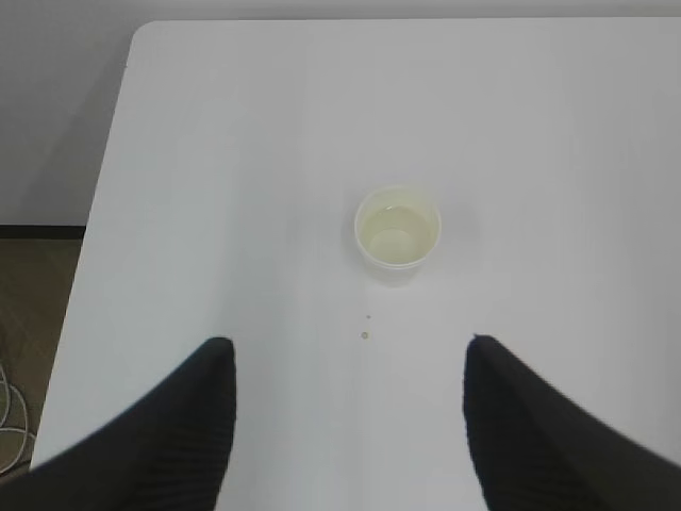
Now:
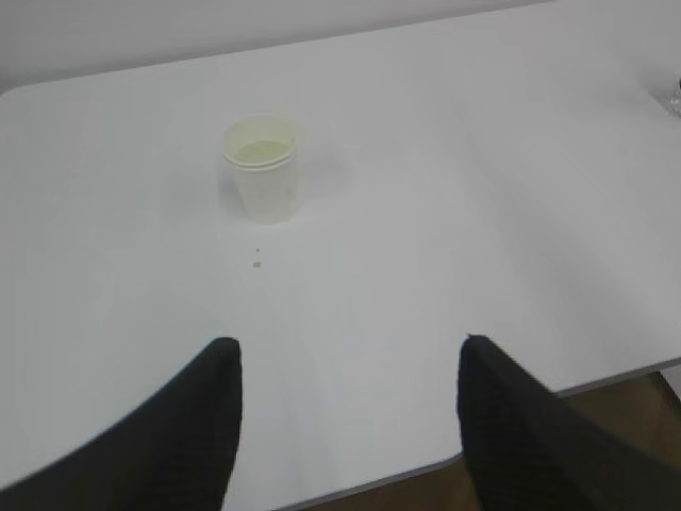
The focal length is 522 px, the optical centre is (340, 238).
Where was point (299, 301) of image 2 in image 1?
[398, 395]
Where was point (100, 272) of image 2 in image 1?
[217, 299]
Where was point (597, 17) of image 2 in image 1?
out of view
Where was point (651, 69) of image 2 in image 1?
out of view
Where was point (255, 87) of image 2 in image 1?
[404, 85]
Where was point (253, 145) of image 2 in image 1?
[389, 209]
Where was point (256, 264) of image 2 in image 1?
[364, 334]
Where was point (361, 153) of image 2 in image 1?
[502, 216]
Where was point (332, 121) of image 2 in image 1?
[480, 159]
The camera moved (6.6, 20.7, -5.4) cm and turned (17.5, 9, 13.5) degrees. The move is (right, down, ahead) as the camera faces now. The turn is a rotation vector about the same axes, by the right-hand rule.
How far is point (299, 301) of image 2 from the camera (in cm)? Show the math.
Match in image 1: (398, 395)
Lens distortion: small
Without the rotation = (398, 395) rotated by (-17.5, -9, -13.5) degrees = (379, 577)
Parallax in y = 577 - 301 = 276 px
Pixels from centre = 577 - 238 = 339 px
Depth = (focal length * move down - pixels from centre * move ahead) / parallax = (522 * 20.7 - 339 * (-5.4)) / 276 = (10805.4 - (-1830.6)) / 276 = 12636 / 276 = 45.8 cm
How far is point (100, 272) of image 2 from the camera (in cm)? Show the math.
Match in image 1: (217, 299)
Lens distortion: small
Without the rotation = (217, 299) rotated by (-17.5, -9, -13.5) degrees = (151, 523)
Parallax in y = 523 - 272 = 251 px
Pixels from centre = 523 - 238 = 285 px
Depth = (focal length * move down - pixels from centre * move ahead) / parallax = (522 * 20.7 - 285 * (-5.4)) / 251 = (10805.4 - (-1539)) / 251 = 12344.4 / 251 = 49.2 cm
